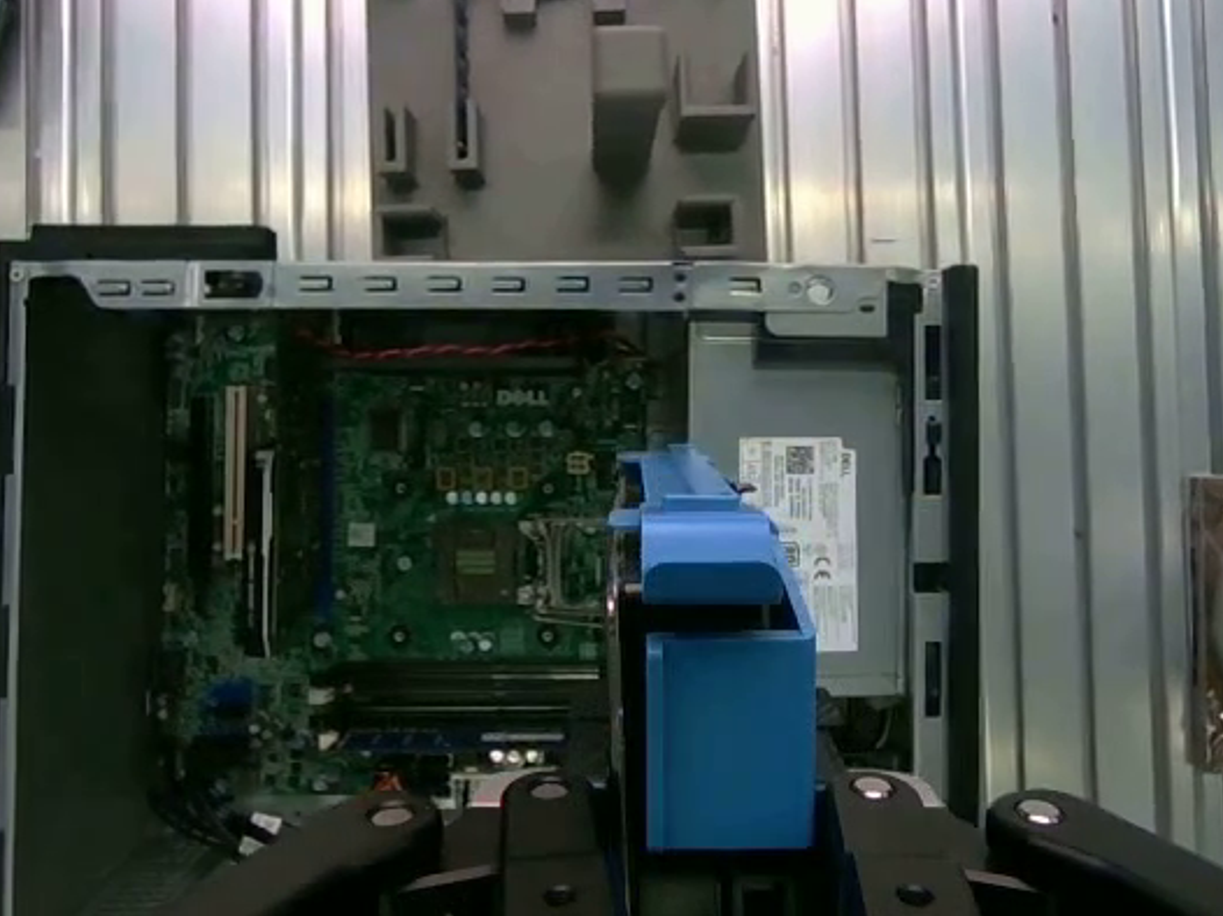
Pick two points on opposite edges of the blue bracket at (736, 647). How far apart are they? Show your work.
Real span ≈ 2.1 cm
Endpoints: (648, 657), (814, 639)
Span in the image = sqrt((814 - 648)^2 + (657 - 639)^2) = 167 px
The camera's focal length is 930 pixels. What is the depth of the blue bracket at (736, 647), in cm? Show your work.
Distance = focal length * real span / span in the image = 930 * 2.1 / 167 = 11.7 cm
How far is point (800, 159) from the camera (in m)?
0.503
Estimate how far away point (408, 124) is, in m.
0.474
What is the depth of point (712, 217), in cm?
47.2
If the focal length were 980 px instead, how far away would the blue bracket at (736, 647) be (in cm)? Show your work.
Distance = focal length * real span / span in the image = 980 * 2.1 / 167 = 12.3 cm
